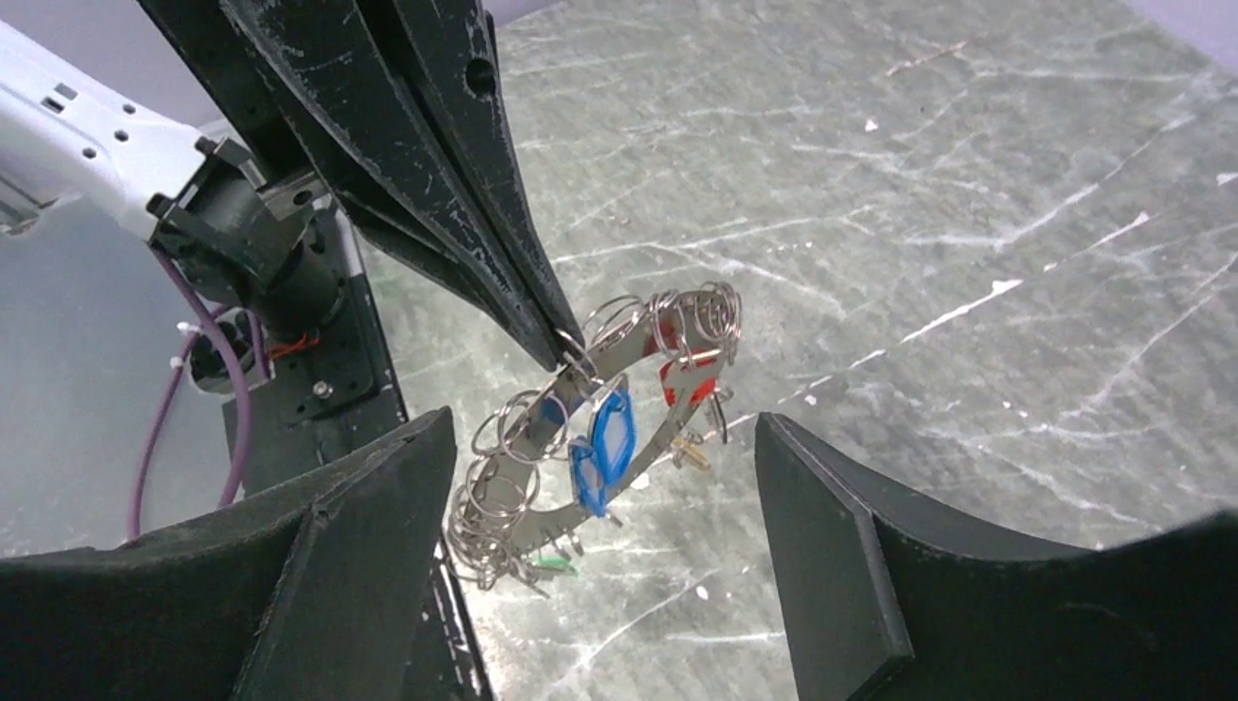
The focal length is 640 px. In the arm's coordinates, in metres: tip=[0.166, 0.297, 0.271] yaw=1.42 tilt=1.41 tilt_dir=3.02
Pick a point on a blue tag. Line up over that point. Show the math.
Blue tag: pixel (603, 456)
Going straight down, the gripper lands at: (681, 604)
Offset right in the picture ≈ -0.010 m
Offset up in the picture ≈ 0.014 m
Picture right, in the arm's axes = (cos(yaw), sin(yaw)) = (cos(1.42), sin(1.42)) = (0.150, 0.989)
Picture up, in the arm's axes = (-sin(yaw), cos(yaw)) = (-0.989, 0.150)
Move = offset right · picture right + offset up · picture up = -0.010 · (0.150, 0.989) + 0.014 · (-0.989, 0.150) = (-0.015, -0.008) m
Goal = tip + move = (0.166, 0.297) + (-0.015, -0.008) = (0.151, 0.289) m
Length of the move = √((-0.015)² + (-0.008)²) = 0.017 m
Lined up already (within 0.02 m)? 0.017 < 0.02, so yes
